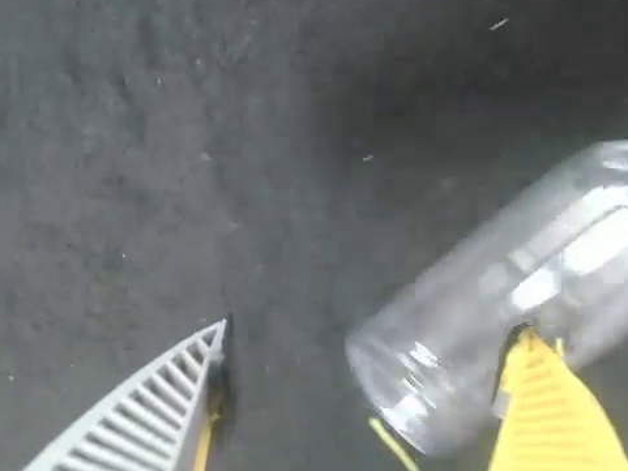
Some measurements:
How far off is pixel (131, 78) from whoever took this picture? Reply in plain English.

Around 6.2 inches.

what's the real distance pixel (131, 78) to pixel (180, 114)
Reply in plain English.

That's roughly 0.6 inches.

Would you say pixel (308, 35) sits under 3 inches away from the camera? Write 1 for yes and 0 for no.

0

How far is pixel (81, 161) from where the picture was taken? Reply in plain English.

Somewhere near 6.6 inches.

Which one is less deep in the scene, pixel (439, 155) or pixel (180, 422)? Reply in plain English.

pixel (180, 422)

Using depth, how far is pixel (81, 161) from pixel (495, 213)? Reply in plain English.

Roughly 4.6 inches.

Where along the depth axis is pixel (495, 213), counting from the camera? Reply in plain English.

The depth is 6.6 inches.

